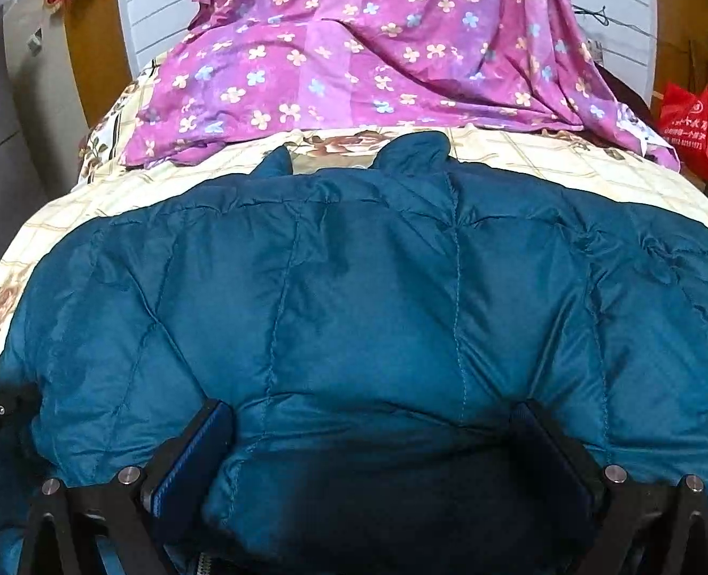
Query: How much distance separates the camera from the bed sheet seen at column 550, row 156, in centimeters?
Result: approx. 37.4 centimeters
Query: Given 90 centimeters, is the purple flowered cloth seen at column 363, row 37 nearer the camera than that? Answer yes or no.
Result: yes
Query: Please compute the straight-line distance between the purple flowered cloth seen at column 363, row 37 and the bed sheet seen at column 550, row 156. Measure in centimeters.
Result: approx. 52.5 centimeters
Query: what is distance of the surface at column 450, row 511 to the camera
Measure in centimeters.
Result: approx. 8.3 centimeters
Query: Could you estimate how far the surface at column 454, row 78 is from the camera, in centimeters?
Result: approx. 62.2 centimeters
